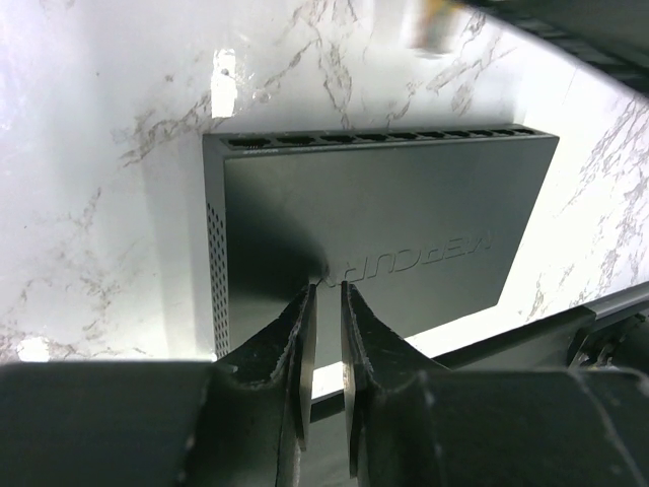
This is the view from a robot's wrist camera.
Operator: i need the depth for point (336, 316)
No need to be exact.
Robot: around 16cm
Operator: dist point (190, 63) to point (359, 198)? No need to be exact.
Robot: around 7cm
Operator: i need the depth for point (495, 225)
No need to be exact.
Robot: around 19cm
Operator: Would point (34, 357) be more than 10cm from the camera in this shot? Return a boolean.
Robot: true
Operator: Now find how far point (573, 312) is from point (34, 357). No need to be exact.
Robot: around 41cm
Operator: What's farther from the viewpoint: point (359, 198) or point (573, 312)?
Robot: point (573, 312)
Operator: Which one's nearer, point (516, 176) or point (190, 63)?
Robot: point (190, 63)
